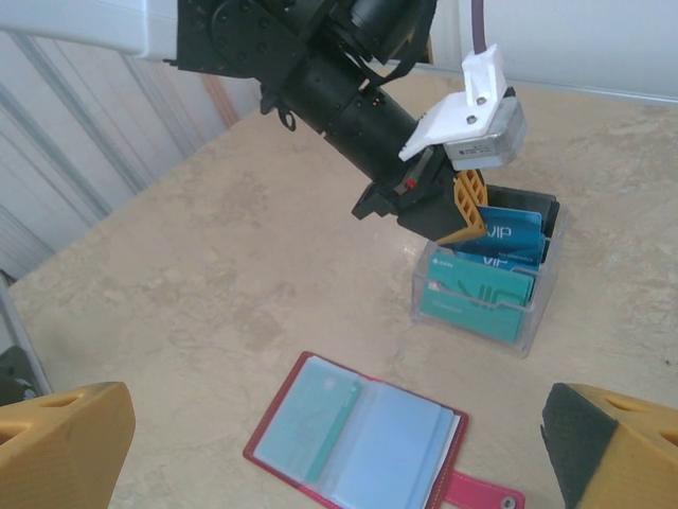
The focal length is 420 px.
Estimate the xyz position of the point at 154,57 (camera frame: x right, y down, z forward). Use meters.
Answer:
(-0.106, -0.113, 0.241)

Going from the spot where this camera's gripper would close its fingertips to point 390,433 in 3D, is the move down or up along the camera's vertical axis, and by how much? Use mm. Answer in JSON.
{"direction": "down", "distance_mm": 107}

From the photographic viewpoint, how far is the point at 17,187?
2.097 feet

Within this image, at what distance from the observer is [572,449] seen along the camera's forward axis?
0.084m

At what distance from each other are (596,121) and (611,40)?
0.164 metres

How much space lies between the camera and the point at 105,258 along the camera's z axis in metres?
0.604

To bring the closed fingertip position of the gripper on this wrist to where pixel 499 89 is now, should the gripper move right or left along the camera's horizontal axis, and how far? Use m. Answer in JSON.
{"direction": "right", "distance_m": 0.100}

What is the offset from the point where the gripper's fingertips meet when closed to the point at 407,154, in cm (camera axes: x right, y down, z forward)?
(4.9, -10.2, 19.9)

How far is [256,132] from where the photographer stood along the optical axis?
737 mm

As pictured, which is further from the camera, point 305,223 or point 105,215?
point 105,215

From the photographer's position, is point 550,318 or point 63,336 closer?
point 550,318

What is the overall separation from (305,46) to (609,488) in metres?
0.260

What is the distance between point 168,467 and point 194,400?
6.0 centimetres

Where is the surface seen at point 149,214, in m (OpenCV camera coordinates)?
(-0.292, -0.058, 0.651)

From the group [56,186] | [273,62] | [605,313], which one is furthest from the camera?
[56,186]

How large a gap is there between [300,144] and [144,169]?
0.310 m

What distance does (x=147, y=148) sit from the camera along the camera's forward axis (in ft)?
2.467

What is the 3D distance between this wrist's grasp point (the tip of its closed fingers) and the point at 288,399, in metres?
0.293

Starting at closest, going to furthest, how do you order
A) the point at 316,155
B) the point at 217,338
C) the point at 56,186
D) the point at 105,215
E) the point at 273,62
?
the point at 273,62 < the point at 217,338 < the point at 316,155 < the point at 56,186 < the point at 105,215

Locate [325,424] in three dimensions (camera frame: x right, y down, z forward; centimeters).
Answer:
(-0.9, 14.2, 34.3)

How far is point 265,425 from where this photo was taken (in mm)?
361

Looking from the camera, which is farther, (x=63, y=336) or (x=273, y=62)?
(x=63, y=336)

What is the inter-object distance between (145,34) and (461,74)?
1.872ft

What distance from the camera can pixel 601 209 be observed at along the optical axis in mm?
419

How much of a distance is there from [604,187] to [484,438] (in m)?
0.299

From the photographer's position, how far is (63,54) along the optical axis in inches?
24.32

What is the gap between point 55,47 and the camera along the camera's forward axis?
1.997ft
